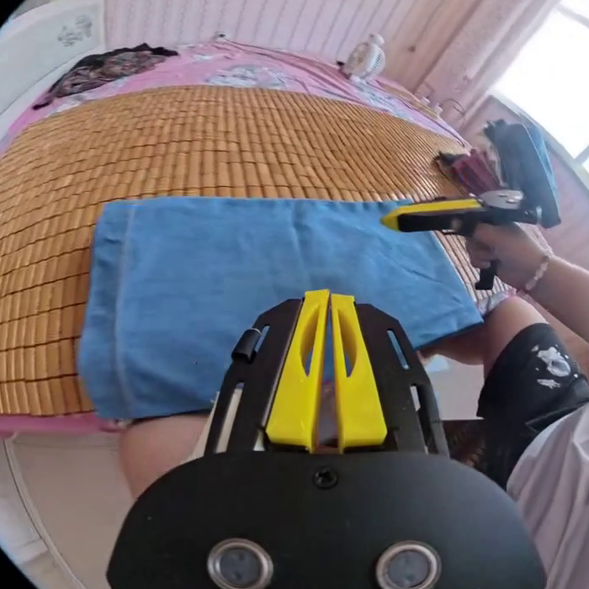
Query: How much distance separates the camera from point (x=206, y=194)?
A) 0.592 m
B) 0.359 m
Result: B
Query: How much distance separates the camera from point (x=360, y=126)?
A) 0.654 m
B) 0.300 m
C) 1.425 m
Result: A
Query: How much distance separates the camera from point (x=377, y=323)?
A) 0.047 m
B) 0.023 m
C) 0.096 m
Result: C
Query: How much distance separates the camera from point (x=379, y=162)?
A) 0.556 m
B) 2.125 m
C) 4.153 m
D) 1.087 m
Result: A
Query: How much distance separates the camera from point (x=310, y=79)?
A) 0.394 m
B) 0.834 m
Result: B
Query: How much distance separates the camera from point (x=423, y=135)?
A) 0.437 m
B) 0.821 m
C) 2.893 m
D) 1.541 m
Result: B
